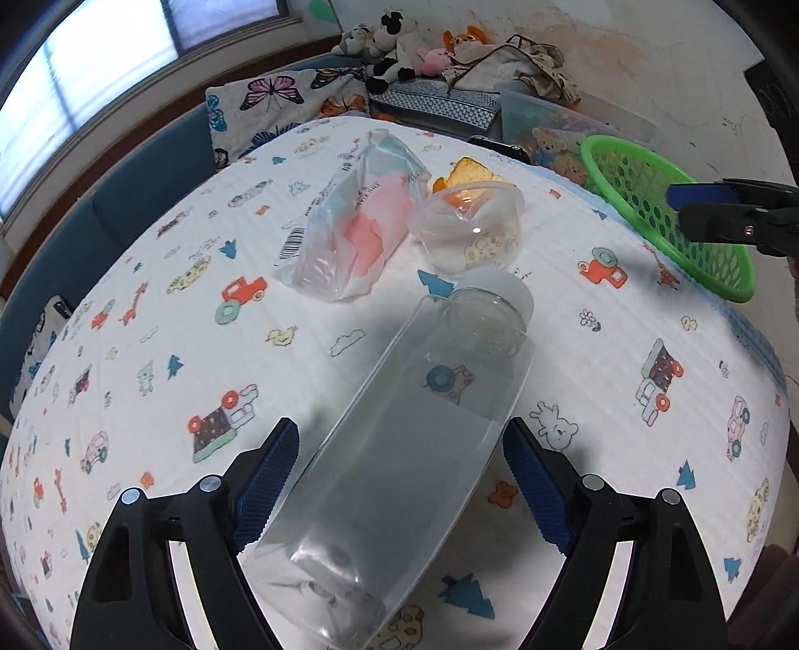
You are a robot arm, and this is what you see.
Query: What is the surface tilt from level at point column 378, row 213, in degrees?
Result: 27
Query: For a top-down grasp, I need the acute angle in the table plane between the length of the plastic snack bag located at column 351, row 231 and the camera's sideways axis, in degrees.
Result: 62
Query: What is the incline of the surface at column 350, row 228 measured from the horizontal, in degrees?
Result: 61
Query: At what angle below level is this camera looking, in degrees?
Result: 57
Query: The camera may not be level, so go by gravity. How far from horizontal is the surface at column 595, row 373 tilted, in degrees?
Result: 0
